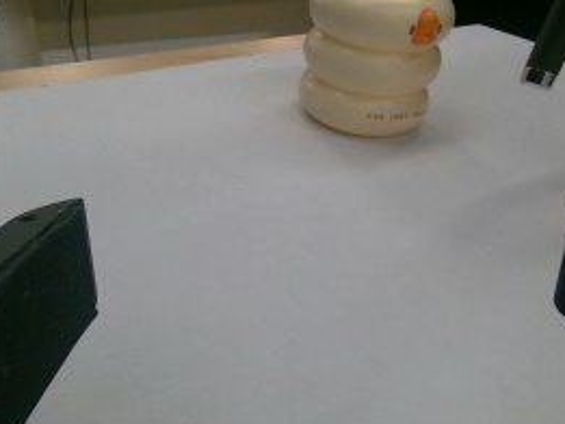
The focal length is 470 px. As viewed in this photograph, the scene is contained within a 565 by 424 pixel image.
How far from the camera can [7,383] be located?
64 millimetres

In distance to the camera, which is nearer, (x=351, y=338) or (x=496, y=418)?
(x=496, y=418)

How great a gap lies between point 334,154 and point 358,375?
17.8 centimetres

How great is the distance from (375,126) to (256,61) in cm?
18.6

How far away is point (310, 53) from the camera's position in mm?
343

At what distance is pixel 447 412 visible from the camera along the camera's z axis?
6.97 inches

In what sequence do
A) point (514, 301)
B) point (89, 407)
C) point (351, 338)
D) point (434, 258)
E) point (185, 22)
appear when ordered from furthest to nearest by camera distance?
point (185, 22), point (434, 258), point (514, 301), point (351, 338), point (89, 407)

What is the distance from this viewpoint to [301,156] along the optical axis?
12.76 inches

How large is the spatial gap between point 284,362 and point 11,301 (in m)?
0.137

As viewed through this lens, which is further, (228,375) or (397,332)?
(397,332)

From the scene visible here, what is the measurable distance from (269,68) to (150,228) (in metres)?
0.269

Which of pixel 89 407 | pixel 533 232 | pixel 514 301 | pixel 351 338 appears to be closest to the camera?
pixel 89 407

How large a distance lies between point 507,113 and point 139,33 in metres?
1.404

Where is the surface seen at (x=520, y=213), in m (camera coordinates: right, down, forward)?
(0.148, 0.001, 0.293)

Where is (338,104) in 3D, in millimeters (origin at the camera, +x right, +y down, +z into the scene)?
(41, -78, 341)

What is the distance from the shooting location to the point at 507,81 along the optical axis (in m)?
0.493

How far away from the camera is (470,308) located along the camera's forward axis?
8.76 inches

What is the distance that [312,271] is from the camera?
0.761 ft

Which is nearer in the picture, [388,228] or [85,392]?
[85,392]

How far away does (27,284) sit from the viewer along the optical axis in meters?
0.069

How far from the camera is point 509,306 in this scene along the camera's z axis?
0.741 feet

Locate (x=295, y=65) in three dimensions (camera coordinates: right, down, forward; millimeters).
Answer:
(13, -147, 472)

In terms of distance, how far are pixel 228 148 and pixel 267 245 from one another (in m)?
0.104
